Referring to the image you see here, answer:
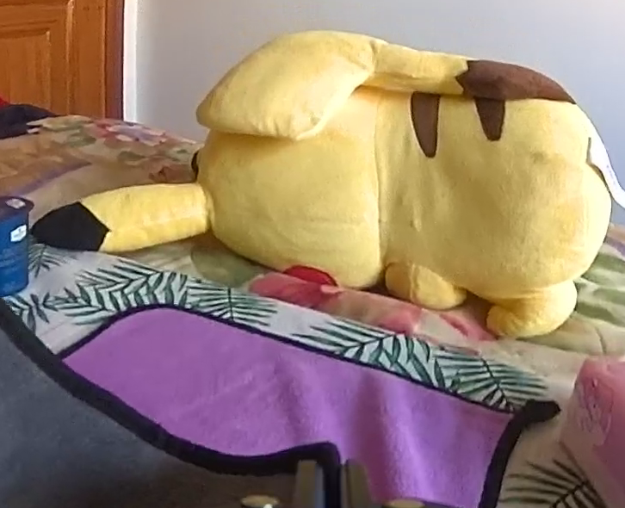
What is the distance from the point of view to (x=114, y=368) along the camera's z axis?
1.217ft

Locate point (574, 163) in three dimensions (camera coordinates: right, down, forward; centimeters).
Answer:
(20.3, -7.4, 46.6)

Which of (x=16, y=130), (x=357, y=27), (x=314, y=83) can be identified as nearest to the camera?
(x=314, y=83)

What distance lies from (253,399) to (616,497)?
0.204 metres

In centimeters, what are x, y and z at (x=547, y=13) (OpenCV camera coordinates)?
(52.6, -56.0, 131.4)

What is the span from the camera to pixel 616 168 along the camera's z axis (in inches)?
53.14

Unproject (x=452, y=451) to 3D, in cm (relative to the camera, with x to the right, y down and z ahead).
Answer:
(7.3, 10.3, 31.8)

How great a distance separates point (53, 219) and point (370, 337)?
0.305 m

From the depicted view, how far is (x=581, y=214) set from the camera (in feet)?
1.529

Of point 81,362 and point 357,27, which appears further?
point 357,27

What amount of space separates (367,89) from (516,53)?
0.990 m

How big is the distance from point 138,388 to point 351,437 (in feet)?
0.415

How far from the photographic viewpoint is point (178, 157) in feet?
2.870

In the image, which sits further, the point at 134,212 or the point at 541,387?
the point at 134,212

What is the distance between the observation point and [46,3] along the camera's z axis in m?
1.502

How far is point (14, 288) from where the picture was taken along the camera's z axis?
46.0 cm

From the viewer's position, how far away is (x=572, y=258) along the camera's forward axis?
1.566 ft

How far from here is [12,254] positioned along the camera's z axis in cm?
44.8

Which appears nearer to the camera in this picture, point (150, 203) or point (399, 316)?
point (399, 316)

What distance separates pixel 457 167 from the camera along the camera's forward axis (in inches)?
19.77

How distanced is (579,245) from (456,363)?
0.509 ft

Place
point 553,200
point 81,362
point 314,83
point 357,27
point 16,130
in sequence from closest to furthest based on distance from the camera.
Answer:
1. point 81,362
2. point 553,200
3. point 314,83
4. point 16,130
5. point 357,27

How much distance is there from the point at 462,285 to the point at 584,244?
0.352 ft
